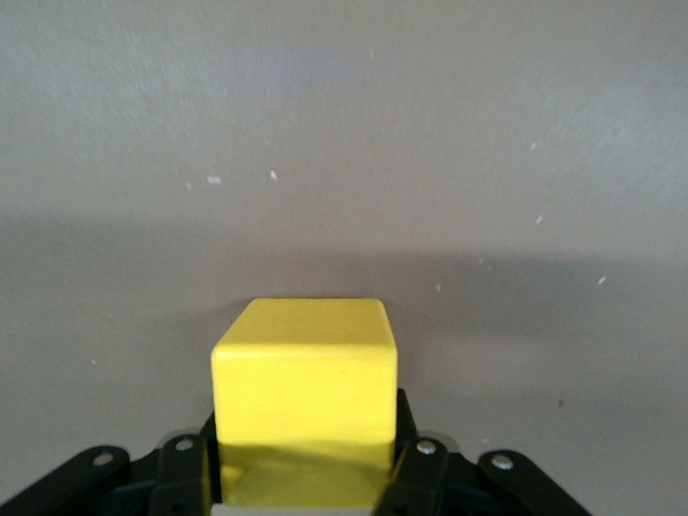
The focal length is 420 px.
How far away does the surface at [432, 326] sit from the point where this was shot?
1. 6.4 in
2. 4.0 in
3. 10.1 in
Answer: 1.
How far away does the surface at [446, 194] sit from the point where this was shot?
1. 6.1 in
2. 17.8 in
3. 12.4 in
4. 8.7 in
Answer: 1.
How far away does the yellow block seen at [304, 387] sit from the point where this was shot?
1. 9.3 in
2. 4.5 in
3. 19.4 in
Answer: 2.
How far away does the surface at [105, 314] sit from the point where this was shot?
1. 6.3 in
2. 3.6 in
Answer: 1.
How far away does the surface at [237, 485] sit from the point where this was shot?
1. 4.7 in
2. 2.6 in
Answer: 1.
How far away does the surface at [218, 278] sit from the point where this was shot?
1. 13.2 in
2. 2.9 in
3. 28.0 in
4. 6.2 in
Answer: 4.
